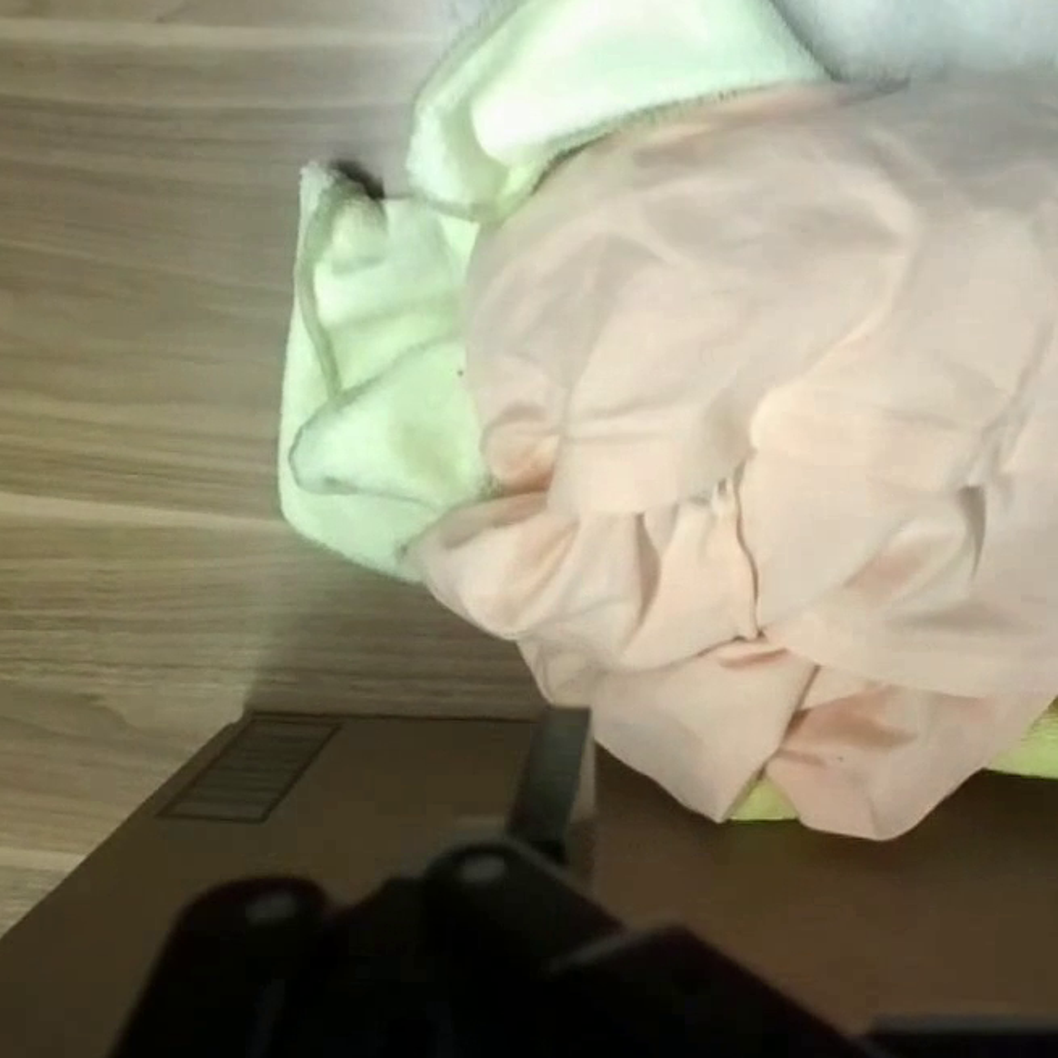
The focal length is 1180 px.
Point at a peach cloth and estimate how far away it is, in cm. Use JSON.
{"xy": [947, 449], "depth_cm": 31.8}
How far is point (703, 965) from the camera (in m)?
0.094
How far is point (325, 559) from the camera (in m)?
0.459
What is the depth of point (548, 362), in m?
0.318
